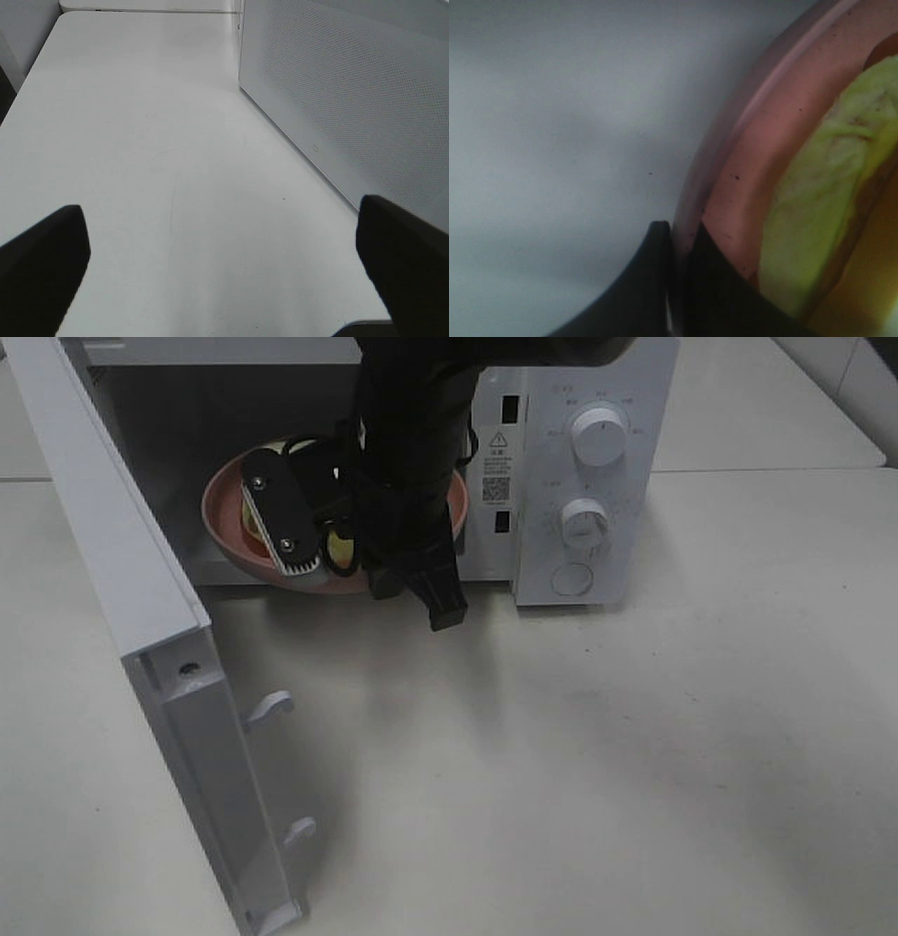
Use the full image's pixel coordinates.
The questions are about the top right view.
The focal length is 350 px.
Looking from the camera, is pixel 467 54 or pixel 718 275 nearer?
pixel 718 275

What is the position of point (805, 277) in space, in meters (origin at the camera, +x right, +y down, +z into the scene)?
(0.047, 0.043, 0.126)

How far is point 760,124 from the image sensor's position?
11.7 centimetres

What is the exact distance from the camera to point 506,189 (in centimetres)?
19.8

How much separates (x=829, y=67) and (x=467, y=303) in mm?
229

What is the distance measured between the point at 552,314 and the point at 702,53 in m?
0.191

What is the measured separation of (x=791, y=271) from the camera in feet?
0.413

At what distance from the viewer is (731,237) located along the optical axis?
125 mm

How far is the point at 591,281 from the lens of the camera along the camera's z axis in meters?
0.233

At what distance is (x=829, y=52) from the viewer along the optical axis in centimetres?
11.4

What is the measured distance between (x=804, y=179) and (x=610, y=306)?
8.0 cm

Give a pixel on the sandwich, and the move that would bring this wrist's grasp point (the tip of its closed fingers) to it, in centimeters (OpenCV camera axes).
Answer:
(813, 183), offset (4.8, -2.2, 0.1)

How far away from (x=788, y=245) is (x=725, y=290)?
5.7cm

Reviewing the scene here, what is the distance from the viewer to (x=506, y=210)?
0.202 metres

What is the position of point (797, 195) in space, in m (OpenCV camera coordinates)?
(0.043, 0.014, 0.121)

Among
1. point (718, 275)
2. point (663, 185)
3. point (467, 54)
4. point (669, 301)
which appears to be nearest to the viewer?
point (718, 275)

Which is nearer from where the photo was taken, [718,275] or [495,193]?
[718,275]

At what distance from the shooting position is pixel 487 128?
0.612 ft
